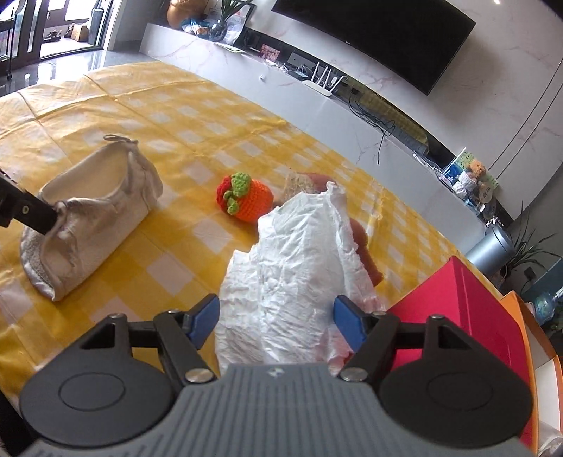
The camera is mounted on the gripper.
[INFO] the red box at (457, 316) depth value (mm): 109
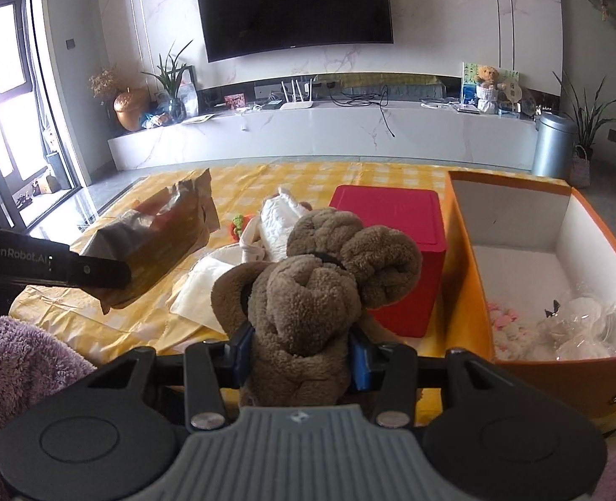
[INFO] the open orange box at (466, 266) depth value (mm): 257
